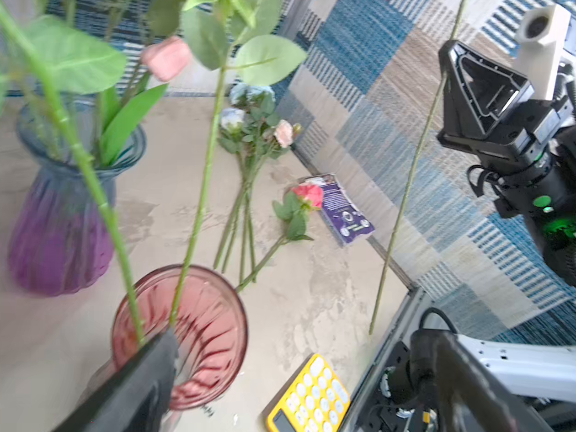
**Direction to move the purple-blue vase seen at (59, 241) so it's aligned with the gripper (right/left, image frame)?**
right

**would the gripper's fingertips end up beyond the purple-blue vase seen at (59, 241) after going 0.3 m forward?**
yes

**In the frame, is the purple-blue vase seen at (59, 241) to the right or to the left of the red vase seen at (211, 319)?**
left

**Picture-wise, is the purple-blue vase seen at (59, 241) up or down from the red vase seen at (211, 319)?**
up

